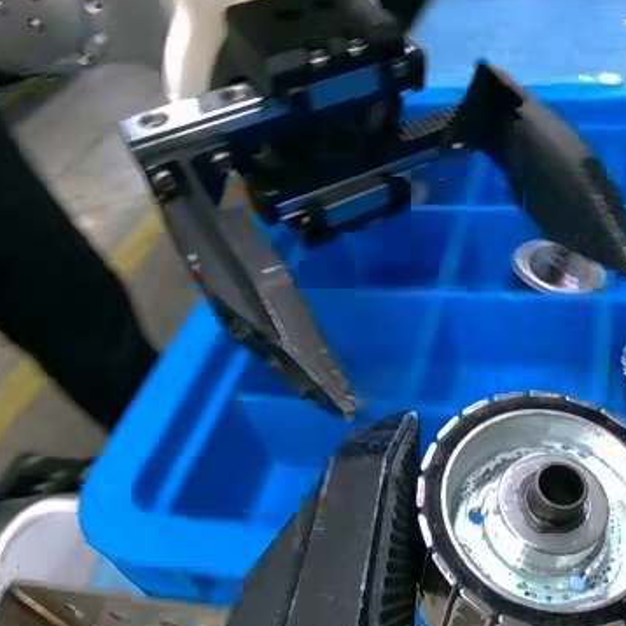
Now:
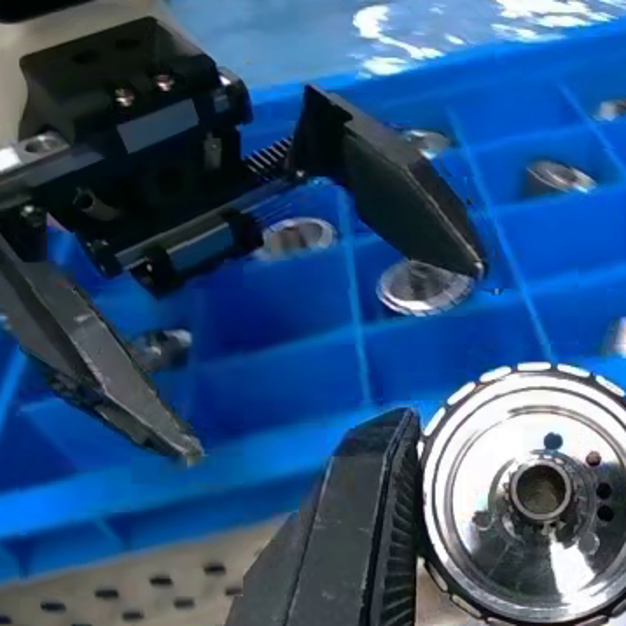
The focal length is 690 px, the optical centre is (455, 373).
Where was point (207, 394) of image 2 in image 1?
hidden
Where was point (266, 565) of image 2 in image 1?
on the gripper
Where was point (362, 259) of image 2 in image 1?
[617, 320]
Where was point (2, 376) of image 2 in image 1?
[227, 360]
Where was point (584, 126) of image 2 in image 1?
out of view
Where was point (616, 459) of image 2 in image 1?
moved
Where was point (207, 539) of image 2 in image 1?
out of view
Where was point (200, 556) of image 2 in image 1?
out of view
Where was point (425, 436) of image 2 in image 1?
on the gripper
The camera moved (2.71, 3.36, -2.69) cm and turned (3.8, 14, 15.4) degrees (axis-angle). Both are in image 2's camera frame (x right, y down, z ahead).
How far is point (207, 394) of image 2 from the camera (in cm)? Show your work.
In image 1: hidden, so can't triangulate
Estimated depth ≈ 22.0 cm
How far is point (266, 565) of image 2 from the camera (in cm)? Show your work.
In image 1: it moves with the camera, so can't triangulate
Estimated depth ≈ 6.8 cm
